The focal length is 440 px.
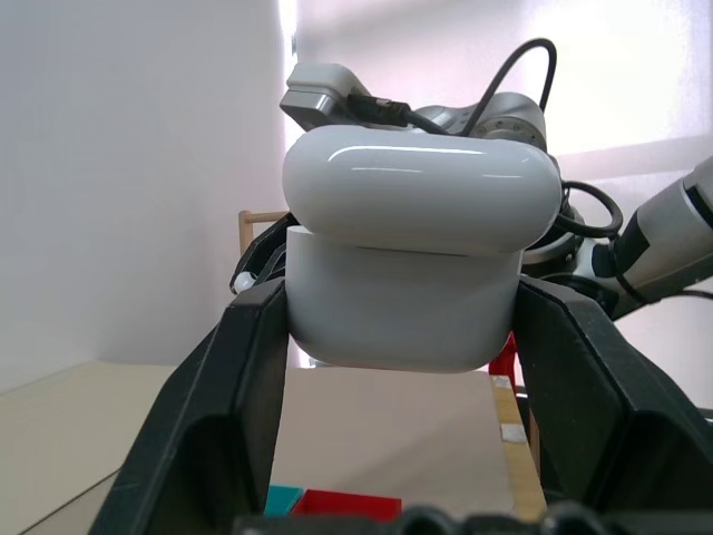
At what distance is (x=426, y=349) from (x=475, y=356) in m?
0.010

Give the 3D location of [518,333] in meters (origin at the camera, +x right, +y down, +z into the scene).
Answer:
(0.036, 0.014, 0.096)

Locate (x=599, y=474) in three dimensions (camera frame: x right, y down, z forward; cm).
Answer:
(3.6, 3.0, 6.5)

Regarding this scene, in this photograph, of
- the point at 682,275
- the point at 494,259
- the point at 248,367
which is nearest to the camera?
the point at 248,367

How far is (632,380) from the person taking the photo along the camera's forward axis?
0.203 feet

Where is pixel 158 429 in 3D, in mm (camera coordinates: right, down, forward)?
(-28, 22, 62)

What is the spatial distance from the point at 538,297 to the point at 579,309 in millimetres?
10

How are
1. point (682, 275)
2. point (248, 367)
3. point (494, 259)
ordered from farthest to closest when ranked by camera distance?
point (682, 275), point (494, 259), point (248, 367)

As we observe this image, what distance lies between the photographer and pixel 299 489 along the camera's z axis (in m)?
0.316

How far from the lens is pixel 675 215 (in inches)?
11.46

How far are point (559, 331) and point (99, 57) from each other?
3.400 ft

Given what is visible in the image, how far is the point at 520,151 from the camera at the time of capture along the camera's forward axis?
76mm

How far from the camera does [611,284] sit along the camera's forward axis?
327mm

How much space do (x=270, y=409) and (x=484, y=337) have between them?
0.045 metres

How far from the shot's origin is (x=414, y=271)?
8.8 cm

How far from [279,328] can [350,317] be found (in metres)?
0.015

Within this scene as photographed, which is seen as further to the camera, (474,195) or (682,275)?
(682,275)

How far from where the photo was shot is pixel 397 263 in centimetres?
8.8

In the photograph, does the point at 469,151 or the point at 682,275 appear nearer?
the point at 469,151

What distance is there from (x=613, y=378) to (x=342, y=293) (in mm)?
50

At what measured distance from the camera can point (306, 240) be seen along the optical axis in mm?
88

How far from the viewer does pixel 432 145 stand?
7.6 cm
